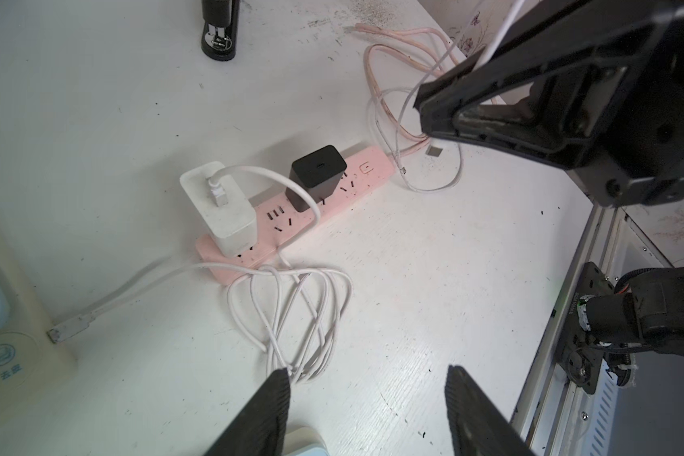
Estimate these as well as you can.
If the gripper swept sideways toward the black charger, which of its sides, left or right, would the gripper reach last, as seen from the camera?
left
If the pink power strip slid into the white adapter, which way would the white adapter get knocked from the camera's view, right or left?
left
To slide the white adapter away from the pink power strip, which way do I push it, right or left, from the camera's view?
left
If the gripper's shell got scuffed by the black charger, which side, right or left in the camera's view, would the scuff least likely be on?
right
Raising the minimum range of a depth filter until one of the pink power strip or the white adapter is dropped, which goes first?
the white adapter
